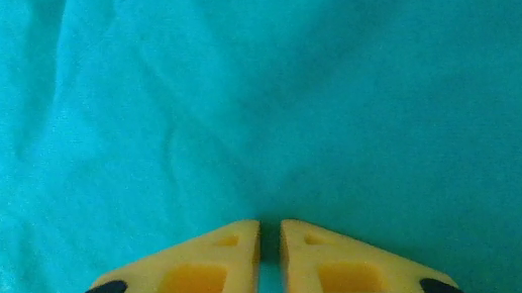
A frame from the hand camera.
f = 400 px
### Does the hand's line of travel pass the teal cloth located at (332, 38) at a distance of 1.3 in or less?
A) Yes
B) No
B

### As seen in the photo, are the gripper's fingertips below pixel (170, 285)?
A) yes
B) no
B

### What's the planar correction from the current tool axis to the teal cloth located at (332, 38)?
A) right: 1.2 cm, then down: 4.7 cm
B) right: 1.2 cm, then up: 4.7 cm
B

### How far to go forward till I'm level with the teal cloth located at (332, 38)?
0.5 cm

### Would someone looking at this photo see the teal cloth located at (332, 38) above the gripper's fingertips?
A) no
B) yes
B

